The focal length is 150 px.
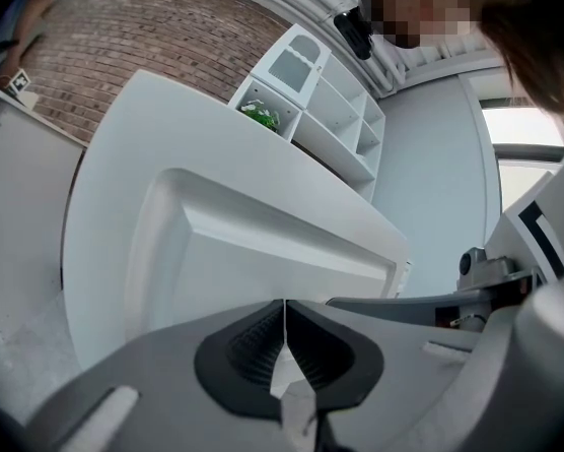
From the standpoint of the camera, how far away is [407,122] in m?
1.106

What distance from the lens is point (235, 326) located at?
0.071 metres

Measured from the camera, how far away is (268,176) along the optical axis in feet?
0.335

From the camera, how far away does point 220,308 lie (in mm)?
98

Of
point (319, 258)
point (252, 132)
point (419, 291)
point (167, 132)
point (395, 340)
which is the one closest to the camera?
point (395, 340)

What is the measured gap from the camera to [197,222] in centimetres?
9.5

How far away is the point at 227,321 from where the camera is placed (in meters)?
0.078

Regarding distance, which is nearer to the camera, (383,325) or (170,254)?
(383,325)

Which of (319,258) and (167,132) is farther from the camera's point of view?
(319,258)

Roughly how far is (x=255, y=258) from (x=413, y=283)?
1203 mm

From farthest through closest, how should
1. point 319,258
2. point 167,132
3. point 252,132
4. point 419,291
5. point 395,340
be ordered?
point 419,291 → point 319,258 → point 252,132 → point 167,132 → point 395,340

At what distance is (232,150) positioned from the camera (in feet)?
0.299

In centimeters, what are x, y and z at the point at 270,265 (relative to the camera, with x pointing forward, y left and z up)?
(11.1, 0.9, -2.9)

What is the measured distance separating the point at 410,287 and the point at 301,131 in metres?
1.226

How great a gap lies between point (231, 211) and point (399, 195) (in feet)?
4.603

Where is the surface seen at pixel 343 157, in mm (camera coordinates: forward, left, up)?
(898, -392, 438)

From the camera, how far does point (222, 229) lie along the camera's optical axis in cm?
10.0

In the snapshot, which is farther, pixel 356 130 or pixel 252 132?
pixel 356 130

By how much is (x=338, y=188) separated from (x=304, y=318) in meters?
0.103

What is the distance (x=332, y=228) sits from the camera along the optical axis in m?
0.126

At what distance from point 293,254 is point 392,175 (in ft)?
4.902

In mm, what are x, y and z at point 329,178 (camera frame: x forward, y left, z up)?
(120, -39, 40)

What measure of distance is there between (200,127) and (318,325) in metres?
0.133
